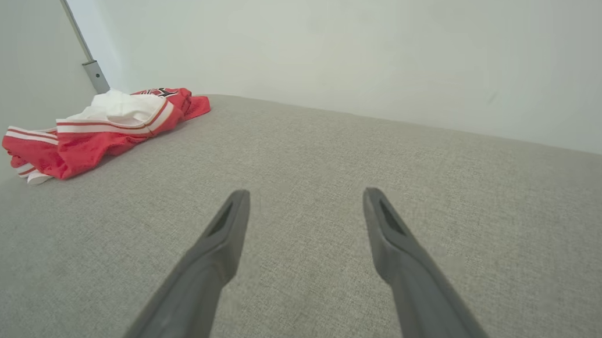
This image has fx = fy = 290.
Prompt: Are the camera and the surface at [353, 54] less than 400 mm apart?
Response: No.

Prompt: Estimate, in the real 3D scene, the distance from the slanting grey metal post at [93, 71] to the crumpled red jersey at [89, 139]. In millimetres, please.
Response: 791

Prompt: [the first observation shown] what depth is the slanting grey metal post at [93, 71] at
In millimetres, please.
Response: 983

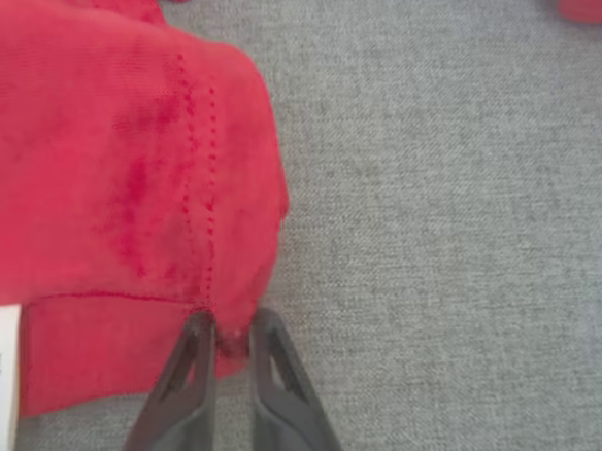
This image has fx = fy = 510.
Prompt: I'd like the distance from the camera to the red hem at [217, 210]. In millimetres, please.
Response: 102

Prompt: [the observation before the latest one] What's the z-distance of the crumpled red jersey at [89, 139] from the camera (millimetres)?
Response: 377

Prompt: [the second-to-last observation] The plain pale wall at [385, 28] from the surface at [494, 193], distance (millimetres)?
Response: 368

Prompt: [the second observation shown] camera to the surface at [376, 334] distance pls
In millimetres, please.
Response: 120

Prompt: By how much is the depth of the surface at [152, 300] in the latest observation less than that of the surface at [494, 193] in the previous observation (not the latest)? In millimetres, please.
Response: 126

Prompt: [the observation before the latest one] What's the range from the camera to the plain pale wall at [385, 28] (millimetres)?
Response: 492

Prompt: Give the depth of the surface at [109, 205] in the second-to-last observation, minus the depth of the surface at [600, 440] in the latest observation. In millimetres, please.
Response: 180

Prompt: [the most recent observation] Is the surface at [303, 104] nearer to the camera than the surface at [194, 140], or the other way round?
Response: surface at [194, 140]

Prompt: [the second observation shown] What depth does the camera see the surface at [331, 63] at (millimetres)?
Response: 148

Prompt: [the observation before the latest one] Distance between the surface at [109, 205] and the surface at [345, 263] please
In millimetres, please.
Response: 252

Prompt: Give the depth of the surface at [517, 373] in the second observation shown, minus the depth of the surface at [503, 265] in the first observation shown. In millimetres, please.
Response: -54

